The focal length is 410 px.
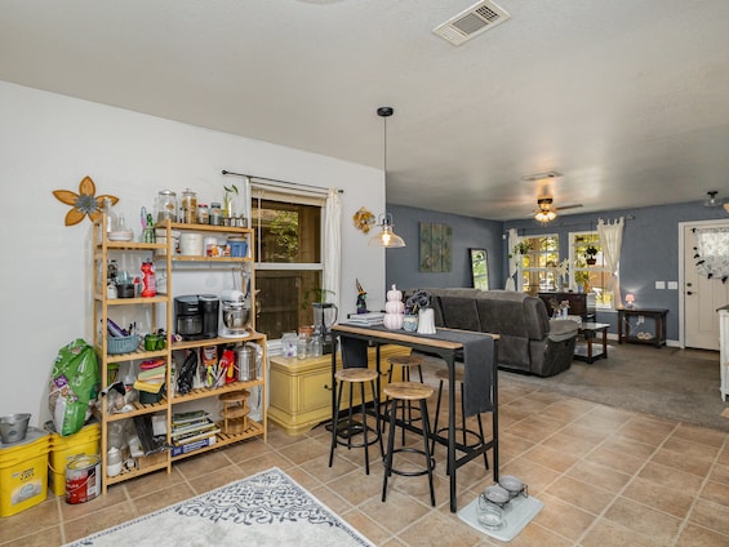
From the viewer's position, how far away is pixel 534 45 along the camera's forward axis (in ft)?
6.94

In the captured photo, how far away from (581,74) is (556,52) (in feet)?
1.18

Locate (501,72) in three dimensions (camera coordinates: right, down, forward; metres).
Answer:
(0.81, -1.19, 2.41)

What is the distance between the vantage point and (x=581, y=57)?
2.22 metres

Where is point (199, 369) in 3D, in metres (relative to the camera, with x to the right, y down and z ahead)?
(-1.21, 0.70, 2.99)

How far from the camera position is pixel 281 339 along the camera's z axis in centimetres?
377

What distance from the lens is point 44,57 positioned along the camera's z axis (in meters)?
2.26

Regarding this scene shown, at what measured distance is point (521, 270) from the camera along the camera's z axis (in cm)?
900

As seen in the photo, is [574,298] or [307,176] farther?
[574,298]

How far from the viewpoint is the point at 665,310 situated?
6.79 meters

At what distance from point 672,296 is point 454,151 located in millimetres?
5549

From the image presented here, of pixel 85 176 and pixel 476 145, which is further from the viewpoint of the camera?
pixel 476 145

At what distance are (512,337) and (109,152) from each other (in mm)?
4584

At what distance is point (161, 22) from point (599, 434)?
4022mm

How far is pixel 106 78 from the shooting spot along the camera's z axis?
2493 millimetres

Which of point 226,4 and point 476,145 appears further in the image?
point 476,145

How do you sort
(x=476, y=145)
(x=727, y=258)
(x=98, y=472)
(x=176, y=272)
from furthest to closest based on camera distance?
(x=727, y=258) → (x=476, y=145) → (x=176, y=272) → (x=98, y=472)

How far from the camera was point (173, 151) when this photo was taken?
3180 millimetres

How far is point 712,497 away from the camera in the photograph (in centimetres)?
233

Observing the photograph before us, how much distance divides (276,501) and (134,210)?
2.22 metres

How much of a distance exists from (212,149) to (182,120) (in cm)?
30

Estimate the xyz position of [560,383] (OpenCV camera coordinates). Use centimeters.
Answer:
(228, 128, 472)

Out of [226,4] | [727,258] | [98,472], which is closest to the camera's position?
[226,4]
